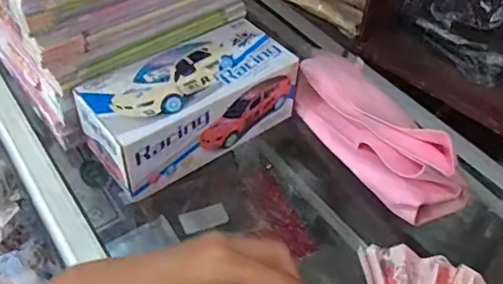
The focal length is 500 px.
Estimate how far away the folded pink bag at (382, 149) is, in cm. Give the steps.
Endpoints: (306, 58), (458, 211)
True size ≈ 20.8 cm
Size in the image = √((458 - 306)² + (211 - 58)²) = 216 px
Depth = focal length · true size / size in the image = 500 · 20.8 / 216 = 48.1 cm
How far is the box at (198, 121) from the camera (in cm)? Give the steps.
Endpoints: (93, 153), (292, 53)
True size ≈ 21.4 cm
Size in the image = √((292 - 93)² + (153 - 53)²) = 223 px
Depth = focal length · true size / size in the image = 500 · 21.4 / 223 = 48.0 cm
